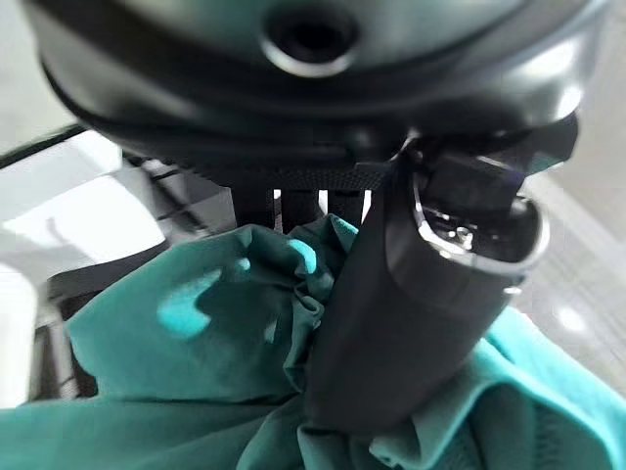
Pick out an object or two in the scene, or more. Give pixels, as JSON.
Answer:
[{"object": "bunched teal garment", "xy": [195, 343]}]

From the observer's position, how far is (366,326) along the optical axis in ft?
0.22

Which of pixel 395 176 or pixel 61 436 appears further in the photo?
pixel 61 436

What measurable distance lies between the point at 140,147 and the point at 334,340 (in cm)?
6.1

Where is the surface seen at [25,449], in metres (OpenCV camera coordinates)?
(-0.102, 0.069, 0.097)

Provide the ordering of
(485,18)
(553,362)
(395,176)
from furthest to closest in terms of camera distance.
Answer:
(553,362) > (395,176) > (485,18)

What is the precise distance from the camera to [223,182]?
8.4cm

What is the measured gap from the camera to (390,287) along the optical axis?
60mm

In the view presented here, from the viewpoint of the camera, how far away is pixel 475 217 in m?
0.06

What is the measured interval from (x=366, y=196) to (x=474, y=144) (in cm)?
5.1

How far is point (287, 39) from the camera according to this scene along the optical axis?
4.5 centimetres

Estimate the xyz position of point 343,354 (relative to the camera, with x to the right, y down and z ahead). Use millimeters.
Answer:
(4, 27, 74)

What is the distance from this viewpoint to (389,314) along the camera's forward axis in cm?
6.4

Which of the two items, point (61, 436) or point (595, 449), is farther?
point (61, 436)

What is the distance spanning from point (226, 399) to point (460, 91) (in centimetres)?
9.7

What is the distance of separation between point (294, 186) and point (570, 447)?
0.09 m

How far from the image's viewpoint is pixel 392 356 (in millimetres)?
70

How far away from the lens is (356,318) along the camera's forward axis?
0.07 metres
